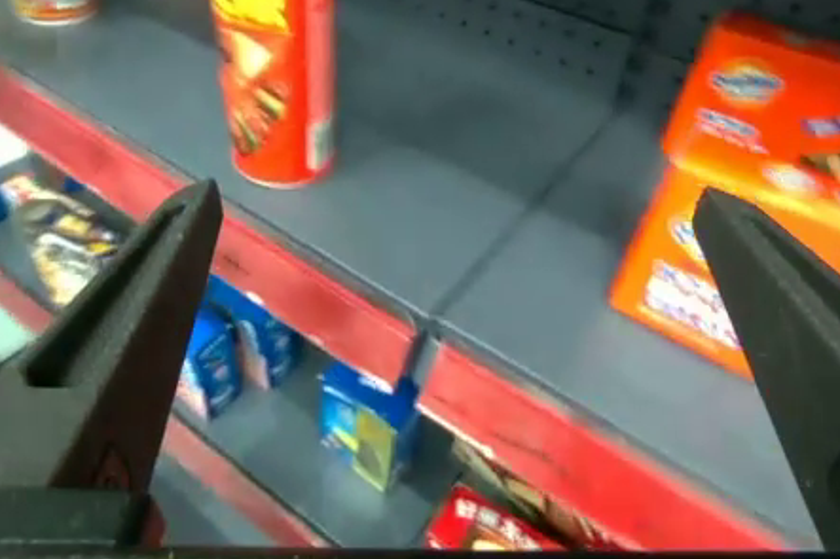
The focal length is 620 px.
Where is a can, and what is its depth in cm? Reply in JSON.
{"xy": [266, 35], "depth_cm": 33.7}
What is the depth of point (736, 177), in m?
0.27
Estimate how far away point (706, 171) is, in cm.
27.5
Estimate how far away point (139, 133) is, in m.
0.42
